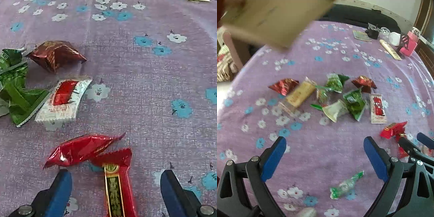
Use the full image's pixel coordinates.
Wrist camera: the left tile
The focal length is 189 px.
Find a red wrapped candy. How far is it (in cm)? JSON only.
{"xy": [84, 150], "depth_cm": 14.0}
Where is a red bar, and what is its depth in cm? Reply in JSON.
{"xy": [118, 195], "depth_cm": 13.2}
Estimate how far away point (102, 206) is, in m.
0.144
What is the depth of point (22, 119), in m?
0.181
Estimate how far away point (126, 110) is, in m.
0.185
